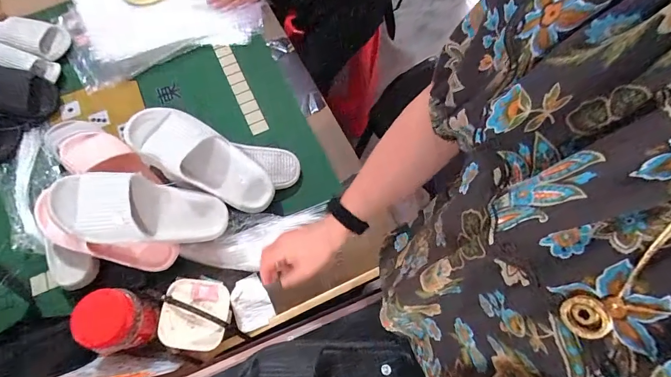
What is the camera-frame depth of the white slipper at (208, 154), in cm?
66.7
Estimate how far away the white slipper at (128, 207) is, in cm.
61.5
